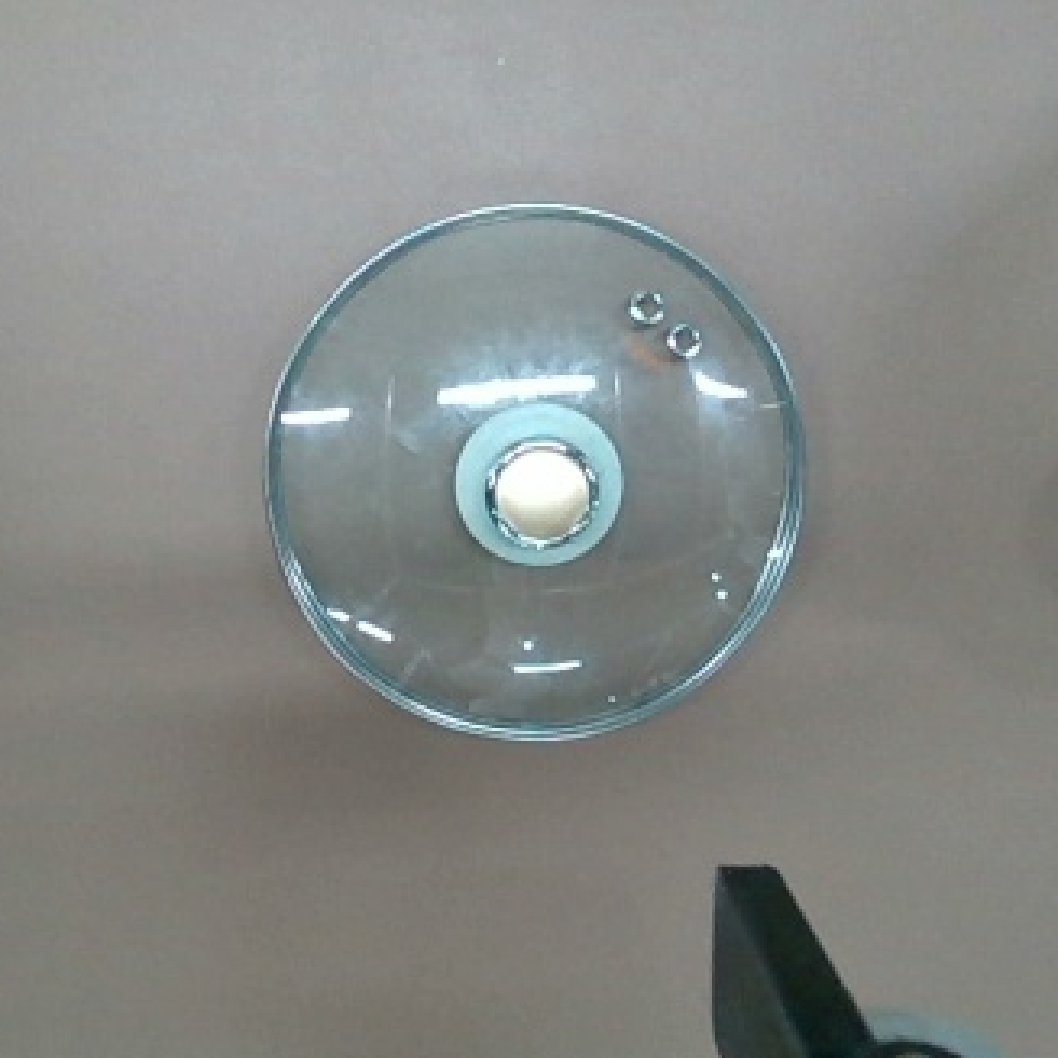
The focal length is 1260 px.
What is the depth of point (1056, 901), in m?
0.572
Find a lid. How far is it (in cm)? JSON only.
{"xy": [535, 457], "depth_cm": 50.2}
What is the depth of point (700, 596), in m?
0.560
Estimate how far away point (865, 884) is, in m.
0.573
